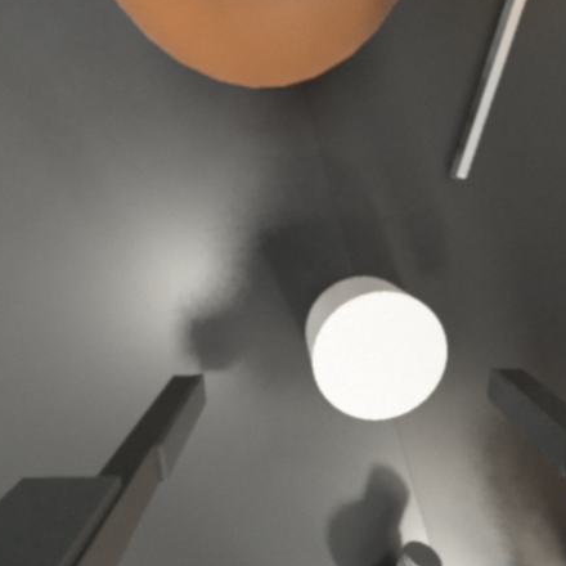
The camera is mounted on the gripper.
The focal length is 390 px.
Measured from the camera, point 309,525 is 0.140 metres away.
Point 461,475 is at a depth of 0.137 metres.
From the viewpoint of this photo, the cap at 374,347 is 0.101 metres away.
